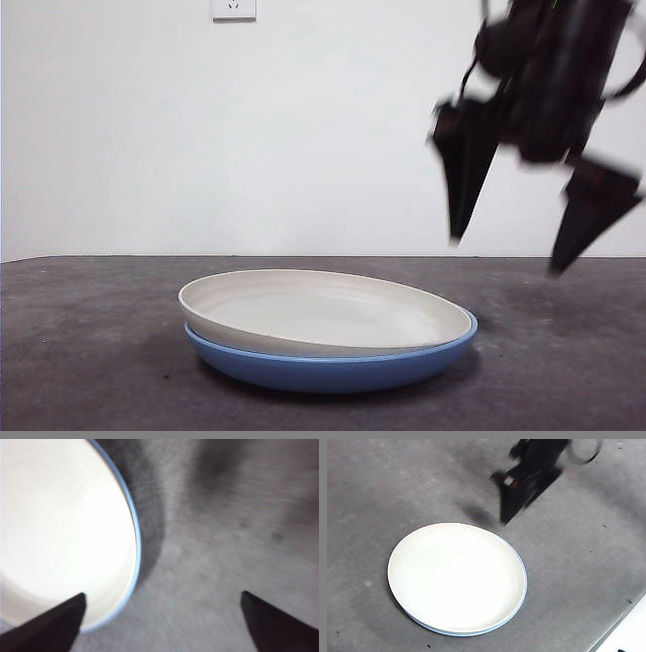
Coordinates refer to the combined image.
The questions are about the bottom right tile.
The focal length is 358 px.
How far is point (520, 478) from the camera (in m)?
0.542
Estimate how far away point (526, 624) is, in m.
0.527
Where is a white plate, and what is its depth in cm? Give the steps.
Location: (458, 578)
Endpoints: (388, 580), (526, 580)
Size in the image = 526 - 388 = 138 px
Real size ≈ 21.0 cm
Depth = focal length × real size / size in the image = 358 × 21.0 / 138 = 54.5 cm
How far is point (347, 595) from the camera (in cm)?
52.1
